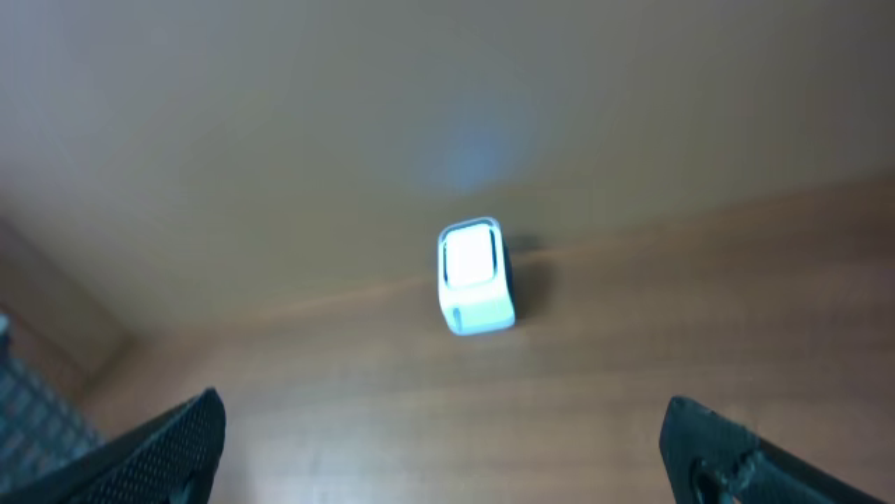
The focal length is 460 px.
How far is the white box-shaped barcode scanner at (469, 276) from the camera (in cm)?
59.9
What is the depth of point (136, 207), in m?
0.77
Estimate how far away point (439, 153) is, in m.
0.62
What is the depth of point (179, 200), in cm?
74.2
